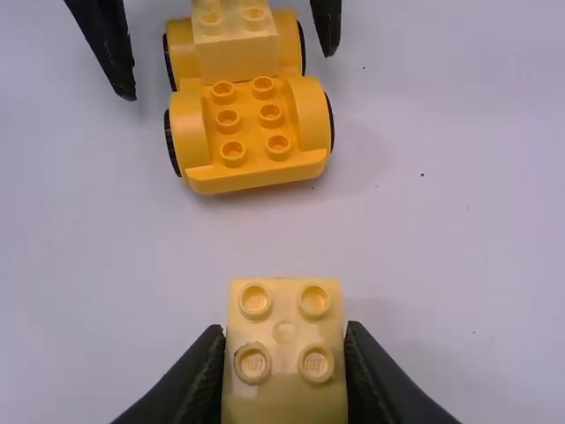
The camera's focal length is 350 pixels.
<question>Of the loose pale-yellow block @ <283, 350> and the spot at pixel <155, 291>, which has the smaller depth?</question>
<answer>That's the loose pale-yellow block @ <283, 350>.</answer>
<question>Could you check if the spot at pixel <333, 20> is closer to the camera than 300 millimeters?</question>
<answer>yes</answer>
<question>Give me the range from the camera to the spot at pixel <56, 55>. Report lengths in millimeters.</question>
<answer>Maybe 187 millimeters.</answer>
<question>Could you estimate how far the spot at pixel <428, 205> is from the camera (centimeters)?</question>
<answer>13.8 centimeters, roughly.</answer>
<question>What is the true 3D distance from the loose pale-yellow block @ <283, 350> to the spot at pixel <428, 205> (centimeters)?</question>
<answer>It comes to 8.5 centimeters.</answer>
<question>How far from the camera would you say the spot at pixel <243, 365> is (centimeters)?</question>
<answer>I'd say 8.7 centimeters.</answer>
